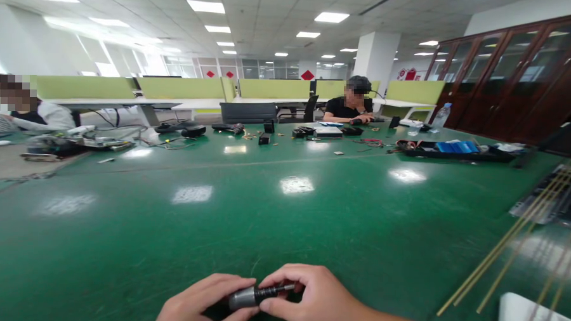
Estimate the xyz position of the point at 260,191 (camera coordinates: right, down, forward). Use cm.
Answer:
(-7.1, 11.9, 56.8)

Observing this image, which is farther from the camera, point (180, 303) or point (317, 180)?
point (317, 180)

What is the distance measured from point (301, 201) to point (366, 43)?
22.040ft

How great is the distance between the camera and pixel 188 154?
0.887m

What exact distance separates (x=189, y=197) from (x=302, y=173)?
1.168ft

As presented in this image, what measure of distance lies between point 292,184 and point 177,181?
355mm

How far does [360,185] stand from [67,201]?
0.813 meters

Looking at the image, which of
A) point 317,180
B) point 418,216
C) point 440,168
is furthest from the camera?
point 440,168

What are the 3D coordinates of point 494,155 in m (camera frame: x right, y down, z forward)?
(0.907, -0.030, 0.805)

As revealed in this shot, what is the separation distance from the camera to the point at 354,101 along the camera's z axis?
5.519 ft

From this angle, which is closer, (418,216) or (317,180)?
(418,216)

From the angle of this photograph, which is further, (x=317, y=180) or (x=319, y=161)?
(x=319, y=161)

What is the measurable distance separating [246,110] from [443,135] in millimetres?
1468

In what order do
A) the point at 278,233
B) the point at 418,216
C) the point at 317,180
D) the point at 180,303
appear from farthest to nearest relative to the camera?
the point at 317,180
the point at 418,216
the point at 278,233
the point at 180,303

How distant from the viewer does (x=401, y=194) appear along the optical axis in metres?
0.542

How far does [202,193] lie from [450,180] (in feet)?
2.568

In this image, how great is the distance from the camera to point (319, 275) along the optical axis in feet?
0.782

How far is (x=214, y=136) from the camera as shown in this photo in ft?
3.869

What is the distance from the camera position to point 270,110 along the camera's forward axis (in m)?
1.803

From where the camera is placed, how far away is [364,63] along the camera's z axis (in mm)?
5568

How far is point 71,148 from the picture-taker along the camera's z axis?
91.4cm

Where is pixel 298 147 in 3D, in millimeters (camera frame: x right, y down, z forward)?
(64, -85, 983)

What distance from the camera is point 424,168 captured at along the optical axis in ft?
2.318
